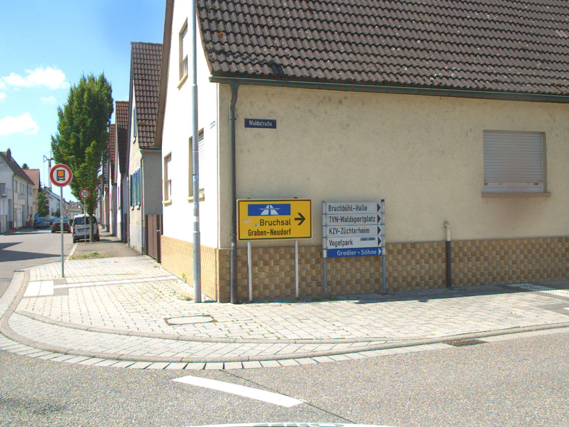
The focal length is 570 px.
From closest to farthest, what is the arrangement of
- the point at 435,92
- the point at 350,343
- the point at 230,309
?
1. the point at 350,343
2. the point at 230,309
3. the point at 435,92

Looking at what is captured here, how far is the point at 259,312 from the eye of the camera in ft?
30.9

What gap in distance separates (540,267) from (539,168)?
205 cm

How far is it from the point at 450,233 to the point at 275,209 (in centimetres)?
379

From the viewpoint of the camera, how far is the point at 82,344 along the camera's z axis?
735 centimetres

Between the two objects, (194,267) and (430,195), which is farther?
(194,267)

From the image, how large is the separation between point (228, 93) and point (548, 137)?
7171mm

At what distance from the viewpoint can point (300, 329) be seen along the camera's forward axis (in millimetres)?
7984

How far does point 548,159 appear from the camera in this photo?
41.3 feet

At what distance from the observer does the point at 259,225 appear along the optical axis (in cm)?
1009

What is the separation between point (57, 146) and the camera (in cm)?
3541

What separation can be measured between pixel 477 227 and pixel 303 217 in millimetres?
3991

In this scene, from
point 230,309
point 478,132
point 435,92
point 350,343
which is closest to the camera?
point 350,343

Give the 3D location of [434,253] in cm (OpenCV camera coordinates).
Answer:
(298, 75, 1152)

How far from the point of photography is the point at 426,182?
11.5 meters

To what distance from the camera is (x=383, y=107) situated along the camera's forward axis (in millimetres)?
11218

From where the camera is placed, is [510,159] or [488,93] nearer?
[488,93]

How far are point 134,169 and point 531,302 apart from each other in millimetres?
20916

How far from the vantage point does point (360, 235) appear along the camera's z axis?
35.7 feet

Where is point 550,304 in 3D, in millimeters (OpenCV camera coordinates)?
(4441, 1437, 9722)

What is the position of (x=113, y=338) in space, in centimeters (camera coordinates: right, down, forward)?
(-227, 158, 757)

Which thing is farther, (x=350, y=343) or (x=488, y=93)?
(x=488, y=93)

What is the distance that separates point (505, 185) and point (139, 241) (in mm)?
16920
